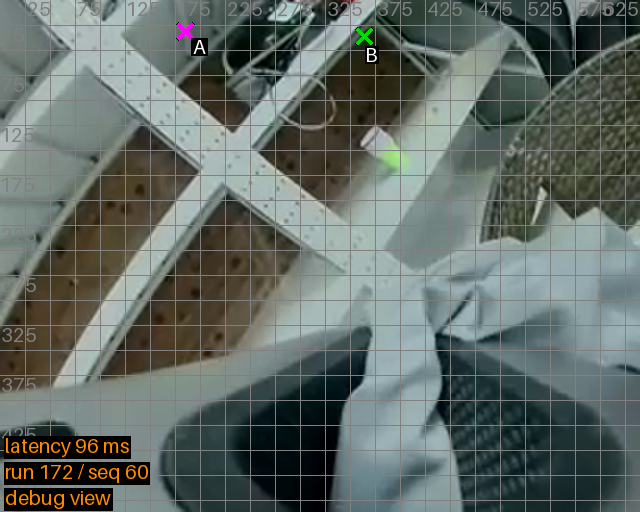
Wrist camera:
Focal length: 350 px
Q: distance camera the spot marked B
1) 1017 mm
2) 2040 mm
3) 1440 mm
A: 3
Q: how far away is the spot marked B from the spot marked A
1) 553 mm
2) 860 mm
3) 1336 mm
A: 2
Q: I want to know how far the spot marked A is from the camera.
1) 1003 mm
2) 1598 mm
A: 1
